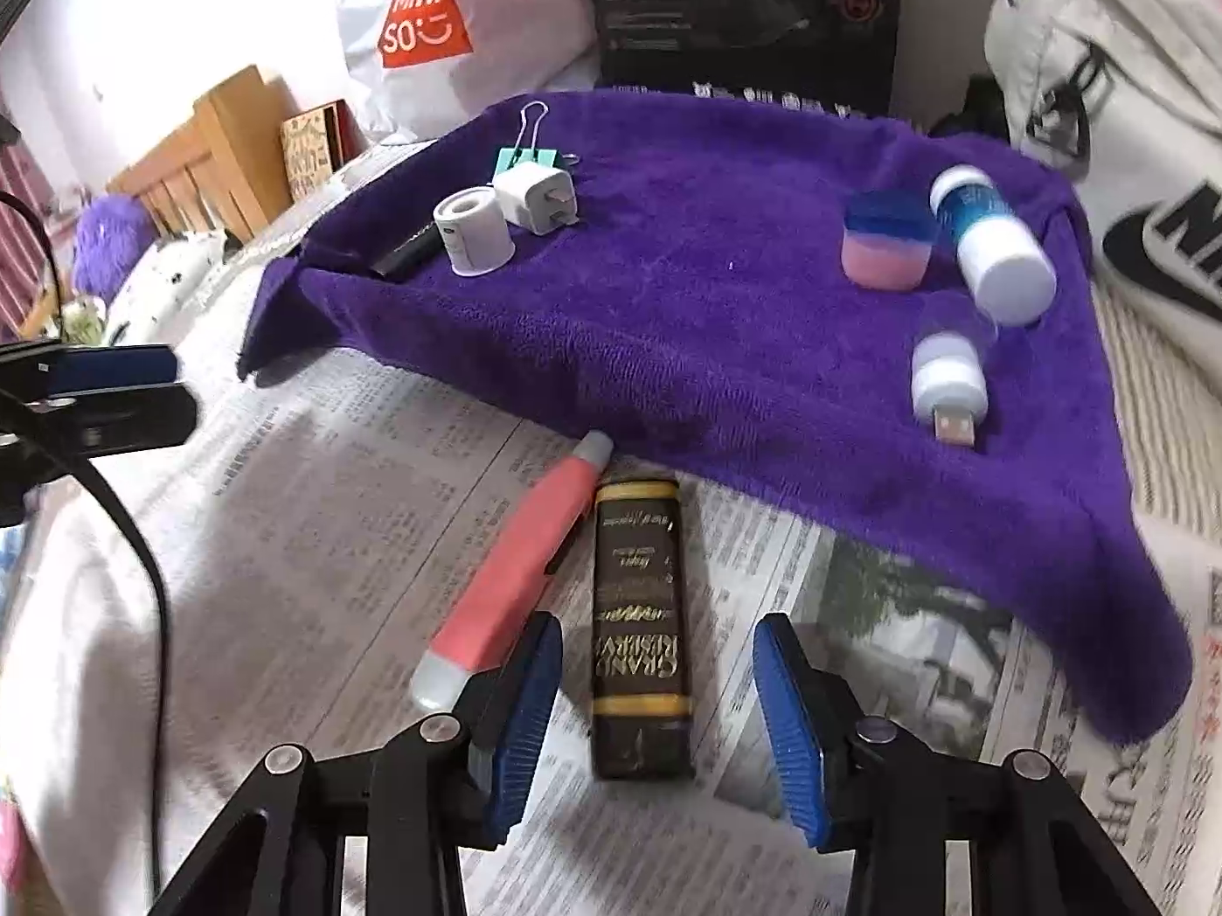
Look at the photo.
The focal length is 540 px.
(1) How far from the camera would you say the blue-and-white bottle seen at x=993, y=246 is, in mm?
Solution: 152 millimetres
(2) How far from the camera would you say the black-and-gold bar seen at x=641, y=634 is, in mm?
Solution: 120 millimetres
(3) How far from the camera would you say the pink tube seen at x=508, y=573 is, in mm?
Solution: 129 millimetres
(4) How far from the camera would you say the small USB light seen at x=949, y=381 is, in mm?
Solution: 133 millimetres
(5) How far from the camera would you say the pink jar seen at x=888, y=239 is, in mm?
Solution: 164 millimetres
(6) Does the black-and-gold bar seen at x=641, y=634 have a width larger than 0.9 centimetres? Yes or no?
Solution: yes
